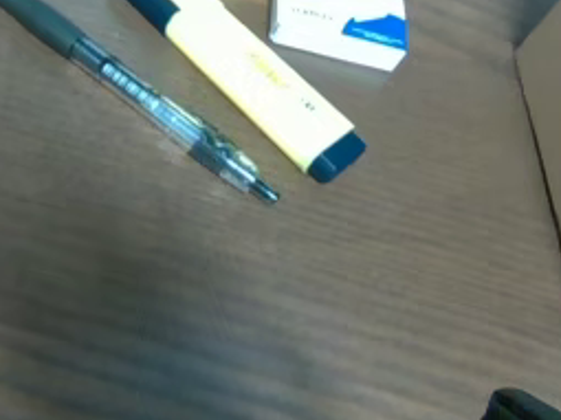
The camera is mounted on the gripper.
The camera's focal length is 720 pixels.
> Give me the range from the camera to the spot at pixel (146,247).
8.7 inches
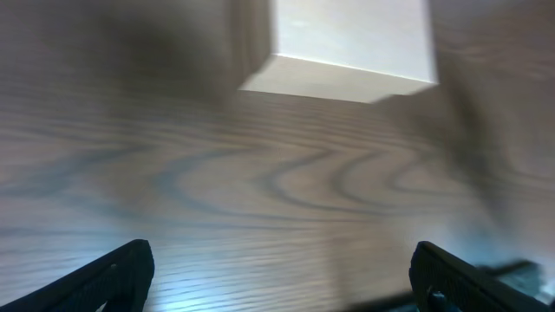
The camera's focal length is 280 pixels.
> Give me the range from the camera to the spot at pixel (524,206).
21.8 inches
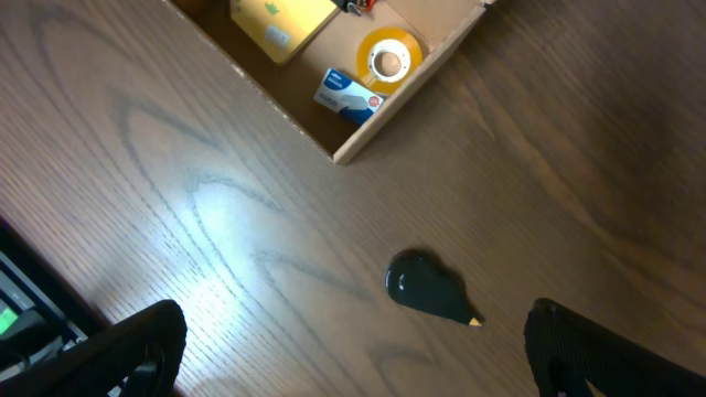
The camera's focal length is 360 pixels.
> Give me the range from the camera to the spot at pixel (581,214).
12.5 inches
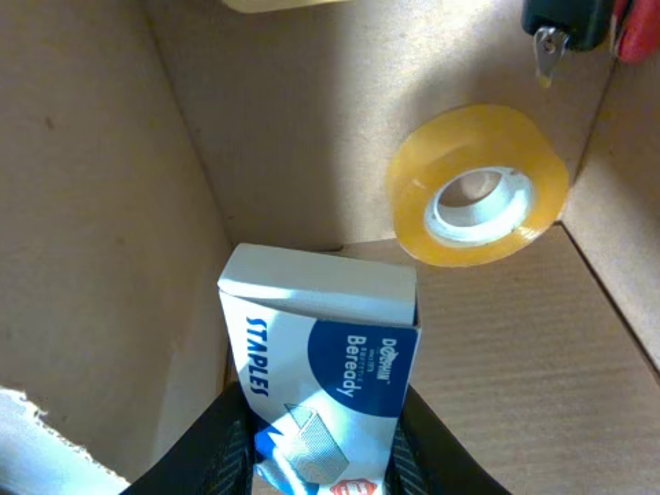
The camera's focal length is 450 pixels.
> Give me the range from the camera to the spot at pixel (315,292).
2.6 inches
